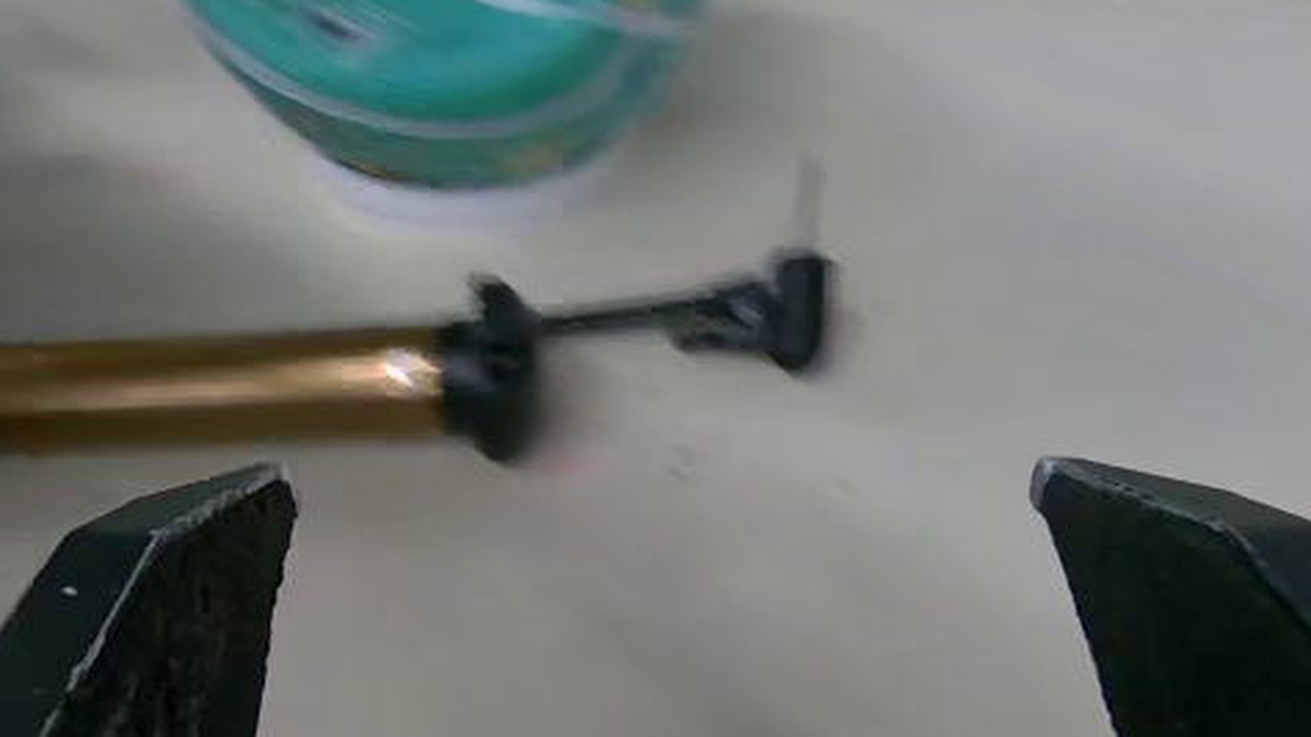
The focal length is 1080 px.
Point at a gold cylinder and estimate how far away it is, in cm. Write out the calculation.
Position in the image: (351, 382)
Endpoints: (188, 340), (192, 442)
Span in the image = √((192 − 188)² + (442 − 340)²) = 102 px
Physical span ≈ 2.7 cm
Depth = focal length × physical span ÷ span in the image = 1080 × 2.7 ÷ 102 = 28.6 cm
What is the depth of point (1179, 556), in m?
0.079
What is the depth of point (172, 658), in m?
0.073
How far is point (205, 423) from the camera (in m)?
0.277
